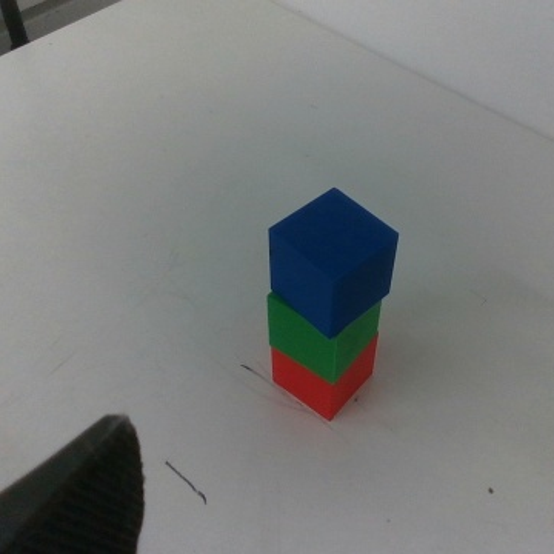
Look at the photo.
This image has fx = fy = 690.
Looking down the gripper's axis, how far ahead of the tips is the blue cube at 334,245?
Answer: Roughly 9.1 in ahead of the tips.
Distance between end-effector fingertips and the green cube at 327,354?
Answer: Looks like 10.8 in.
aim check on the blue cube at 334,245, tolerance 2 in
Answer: yes
